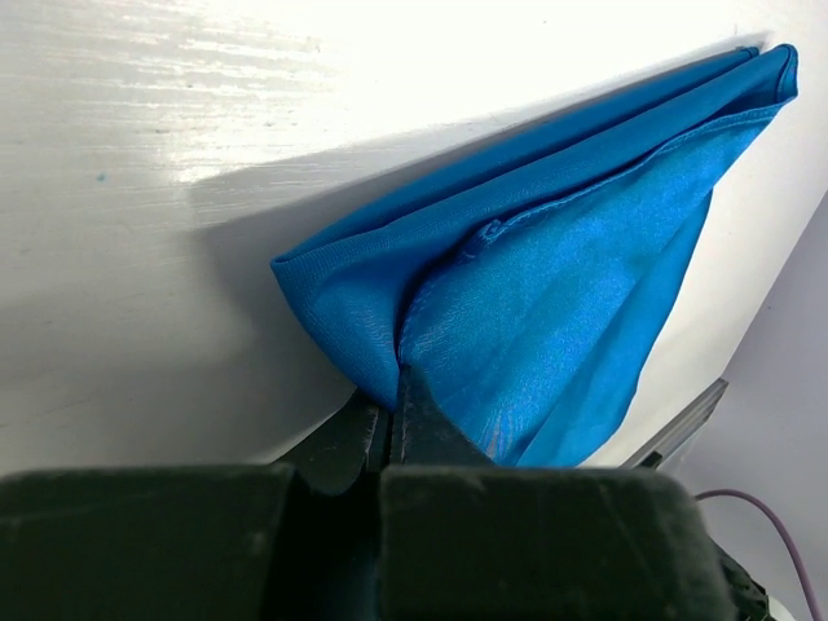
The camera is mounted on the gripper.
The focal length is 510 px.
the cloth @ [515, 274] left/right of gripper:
Right
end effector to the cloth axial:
0.024 m
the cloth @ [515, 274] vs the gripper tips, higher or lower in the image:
Higher
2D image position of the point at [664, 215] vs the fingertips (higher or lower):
Higher
